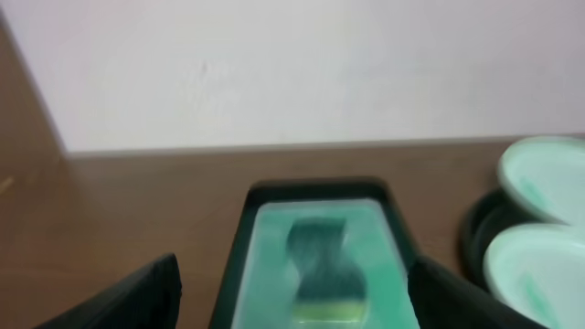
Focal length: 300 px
* **hand lateral shift for the white plate seen at (535, 255) (centimetres):** right by 26.0
* **TCP to the white plate seen at (535, 255) along tool axis (centimetres):** 17.2
